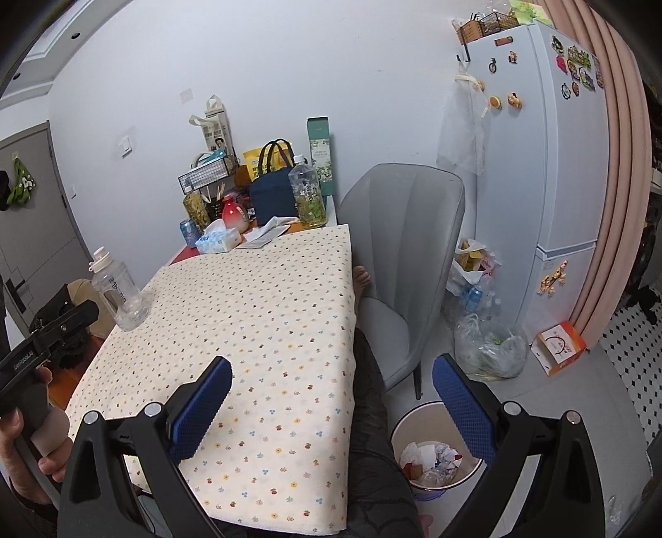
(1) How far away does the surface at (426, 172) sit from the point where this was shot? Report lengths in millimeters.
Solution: Depth: 626 mm.
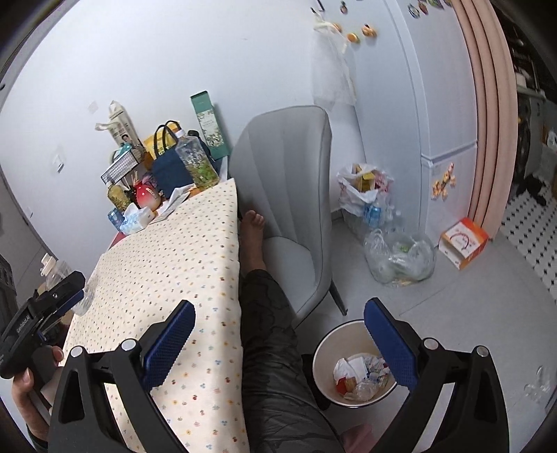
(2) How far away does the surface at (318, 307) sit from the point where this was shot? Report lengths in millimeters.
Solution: Depth: 1042 mm.
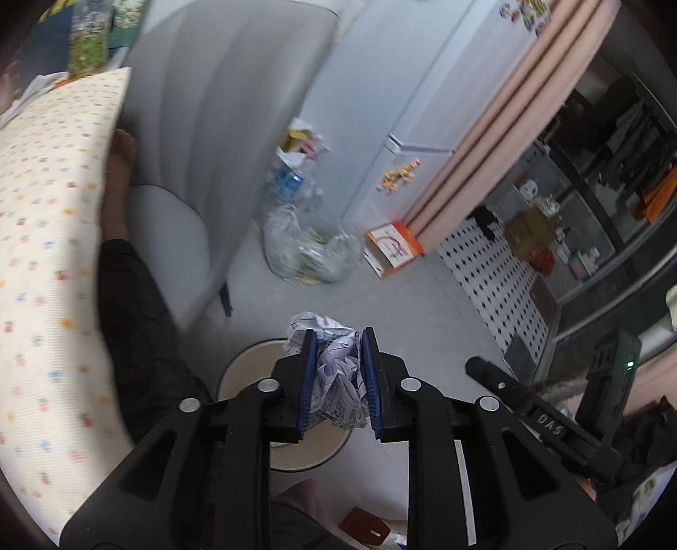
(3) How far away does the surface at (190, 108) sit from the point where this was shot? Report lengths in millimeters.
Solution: Depth: 367 mm.
